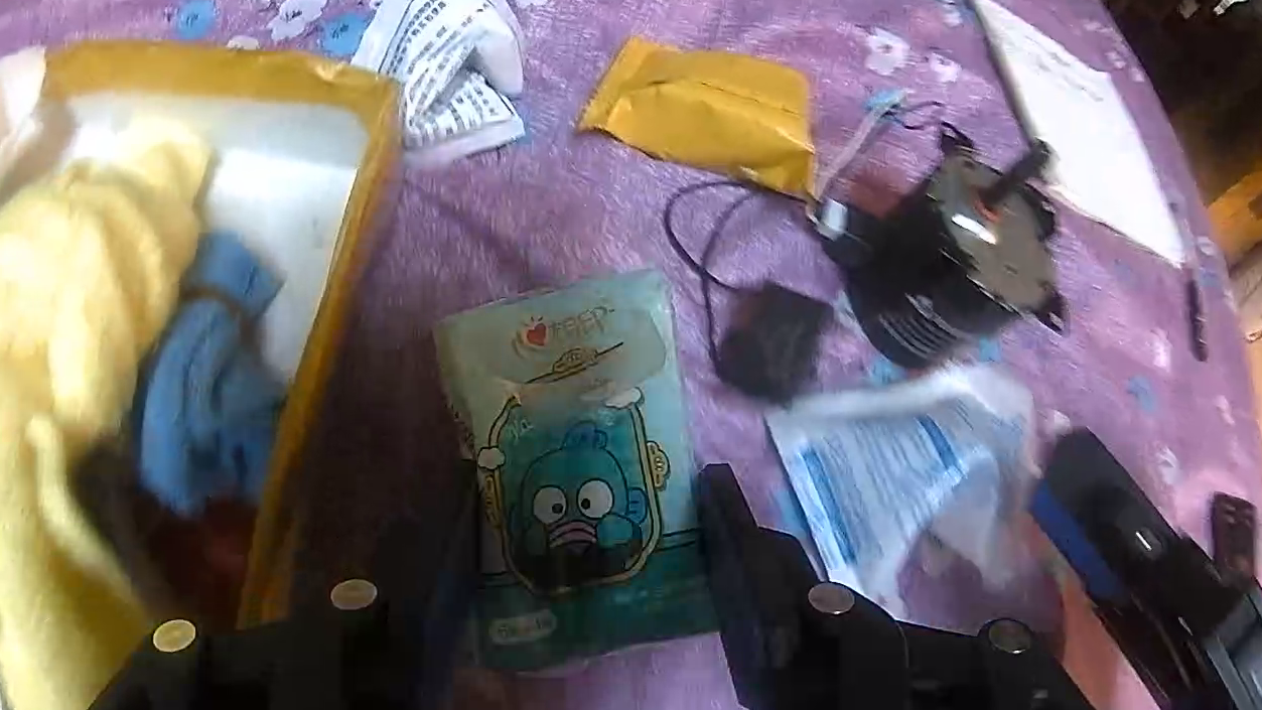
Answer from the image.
Query: Could you check if the yellow towel at (63, 290) is to the left or right of the teal tissue pack in this image?
(A) right
(B) left
Result: B
Query: The teal tissue pack narrower than 2.9 in?
(A) Yes
(B) No
Result: A
